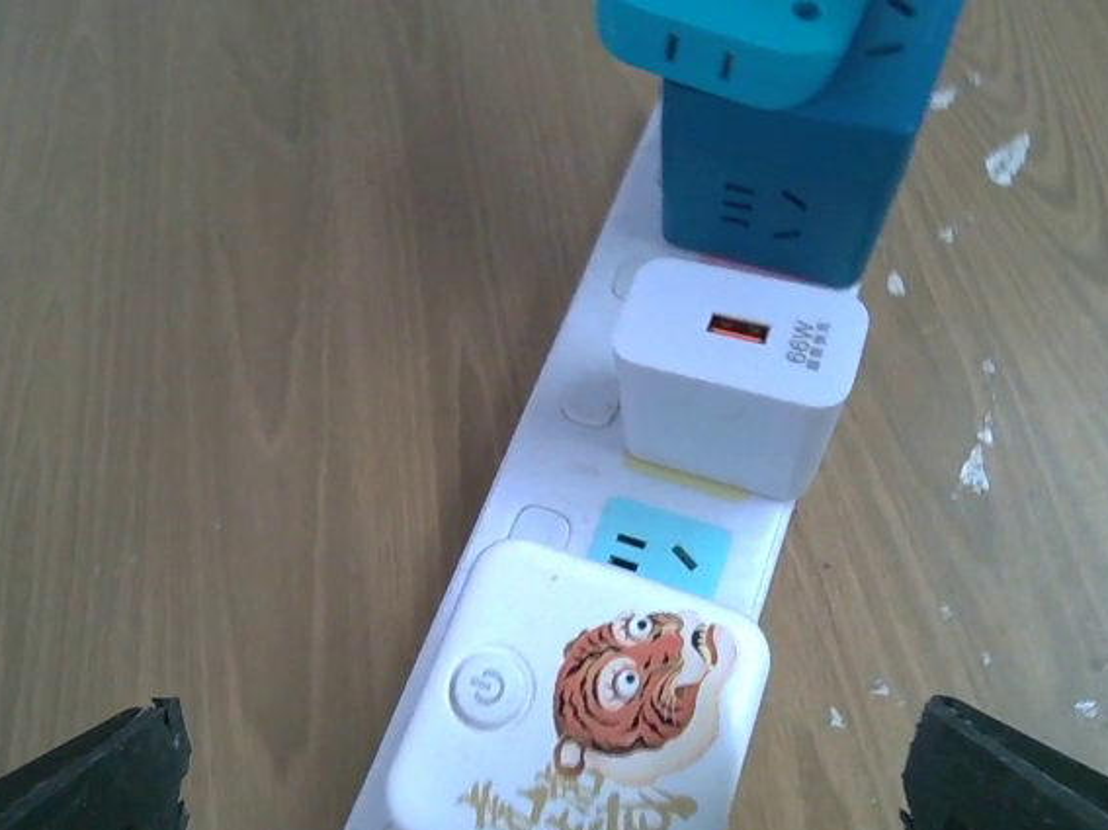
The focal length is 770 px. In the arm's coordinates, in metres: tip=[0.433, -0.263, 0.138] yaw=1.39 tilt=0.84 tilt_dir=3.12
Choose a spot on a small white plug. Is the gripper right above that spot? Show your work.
Small white plug: at (737, 362)
Going straight down, the gripper lands at: (581, 759)
Offset right in the picture ≈ 0.035 m
Offset up in the picture ≈ 0.077 m
Picture right, in the arm's axes = (cos(yaw), sin(yaw)) = (cos(1.39), sin(1.39)) = (0.180, 0.984)
Picture up, in the arm's axes = (-sin(yaw), cos(yaw)) = (-0.984, 0.180)
Move = offset right · picture right + offset up · picture up = 0.035 · (0.180, 0.984) + 0.077 · (-0.984, 0.180) = (-0.069, 0.048) m
Target = tip + move = (0.433, -0.263) + (-0.069, 0.048) = (0.364, -0.215) m
Length of the move = √((-0.069)² + 0.048²) = 0.084 m
Lined up (within 0.02 m)? 0.084 ≥ 0.02, so no
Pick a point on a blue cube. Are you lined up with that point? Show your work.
Blue cube: at (784, 194)
Going straight down, the gripper lands at: (581, 759)
Offset right in the picture ≈ 0.053 m
Offset up in the picture ≈ 0.133 m
Picture right, in the arm's axes = (cos(yaw), sin(yaw)) = (cos(1.39), sin(1.39)) = (0.180, 0.984)
Picture up, in the arm's axes = (-sin(yaw), cos(yaw)) = (-0.984, 0.180)
Move = offset right · picture right + offset up · picture up = 0.053 · (0.180, 0.984) + 0.133 · (-0.984, 0.180) = (-0.121, 0.076) m
Target = tip + move = (0.433, -0.263) + (-0.121, 0.076) = (0.312, -0.187) m
Length of the move = √((-0.121)² + 0.076²) = 0.143 m
Lined up (within 0.02 m)? 0.143 ≥ 0.02, so no
